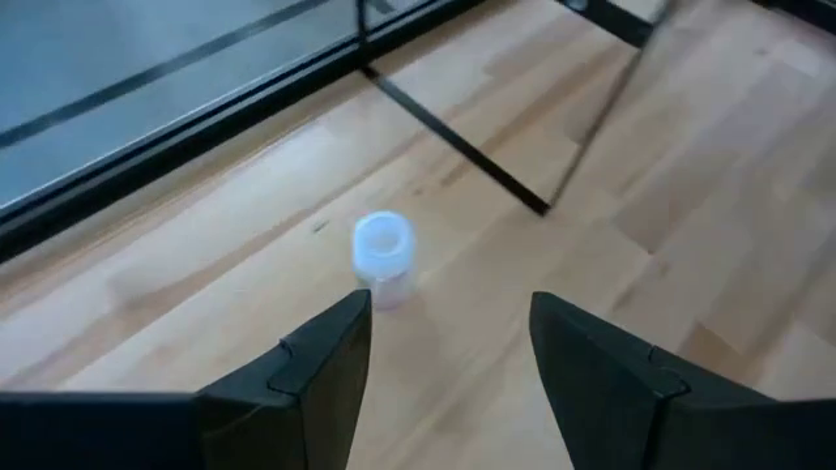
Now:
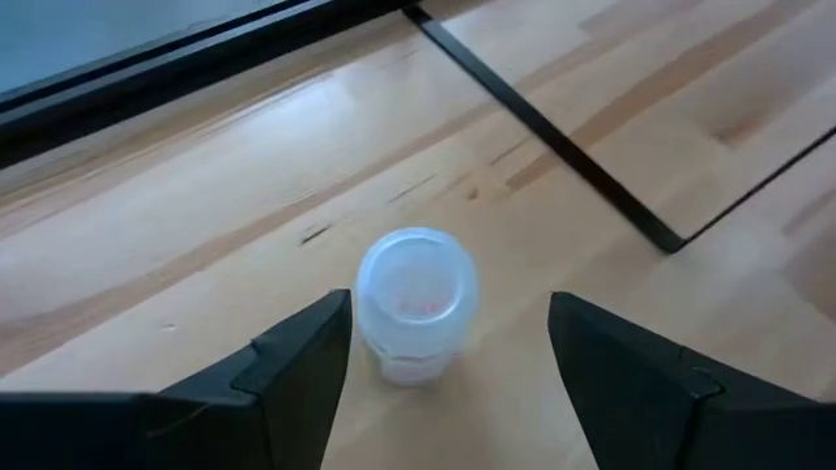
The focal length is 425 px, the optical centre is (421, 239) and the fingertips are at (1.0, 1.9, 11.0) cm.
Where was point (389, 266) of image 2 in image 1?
[365, 233]
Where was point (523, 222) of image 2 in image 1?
[451, 206]
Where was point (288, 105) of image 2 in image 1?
[291, 144]
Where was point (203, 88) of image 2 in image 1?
[235, 136]
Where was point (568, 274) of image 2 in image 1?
[480, 234]
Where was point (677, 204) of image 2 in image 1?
[548, 184]
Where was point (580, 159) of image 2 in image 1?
[485, 162]
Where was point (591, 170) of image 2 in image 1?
[492, 168]
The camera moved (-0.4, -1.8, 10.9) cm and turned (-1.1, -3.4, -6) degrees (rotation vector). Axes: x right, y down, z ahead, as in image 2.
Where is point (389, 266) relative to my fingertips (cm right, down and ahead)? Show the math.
Same point in image 1: (365, 233)
Lens distortion: small
With the camera's turn undone = (365, 233) rotated by (1.1, 3.4, 6) degrees = (392, 220)
Shift in y = 220 - 266 = -46 px
Pixels from centre = 220 - 239 = -19 px
Depth = (focal length * move down - pixels from centre * move ahead) / shift = (425 * (-1.8) - (-19) * 10.9) / (-46) = (-765 - (-207.1)) / (-46) = -557.9 / (-46) = 12.1 cm
Right of the camera = (x - centre x) * depth / focal length = (389 - 421) * 12.1 / 425 = -0.9 cm
Down from the camera = (y - centre y) * depth / focal length = (266 - 239) * 12.1 / 425 = 0.8 cm
Offset = (right, down, depth) - fingertips = (-0.9, 0.8, 12.1) - (1.0, 1.9, 11.0) = (-1.9, -1.1, 1.1) cm
Is that point where the fingertips would close? maybe
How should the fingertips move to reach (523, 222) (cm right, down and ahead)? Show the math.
Same point in image 1: (451, 206)
Lens distortion: small
With the camera's turn undone = (451, 206) rotated by (1.1, 3.4, 6) degrees = (480, 202)
Shift in x = 480 - 523 = -43 px
Pixels from centre = 480 - 421 = 59 px
Depth = (focal length * move right - pixels from centre * move ahead) / shift = (425 * (-0.4) - 59 * 10.9) / (-43) = (-170 - 643.1) / (-43) = -813.1 / (-43) = 18.9 cm
Right of the camera = (x - centre x) * depth / focal length = (523 - 421) * 18.9 / 425 = 4.5 cm
Down from the camera = (y - centre y) * depth / focal length = (222 - 239) * 18.9 / 425 = -0.8 cm
Offset = (right, down, depth) - fingertips = (4.5, -0.8, 18.9) - (1.0, 1.9, 11.0) = (3.5, -2.7, 7.9) cm
Is that point where the fingertips would close? no
